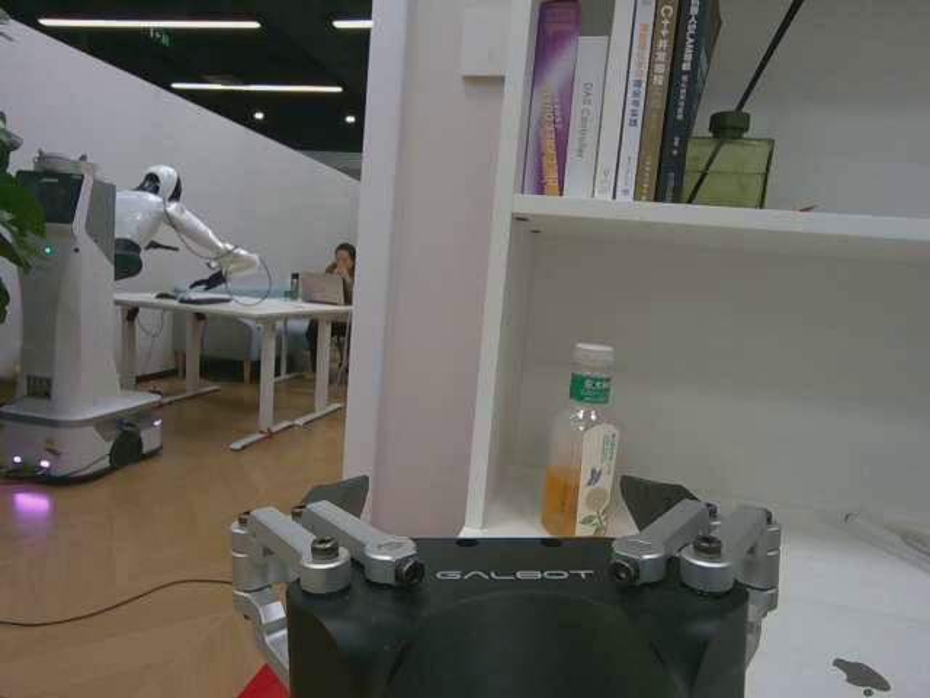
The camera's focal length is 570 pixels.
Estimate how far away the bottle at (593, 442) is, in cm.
58.7
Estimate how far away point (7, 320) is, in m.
3.268
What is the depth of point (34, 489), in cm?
233.4
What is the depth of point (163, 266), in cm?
422.2
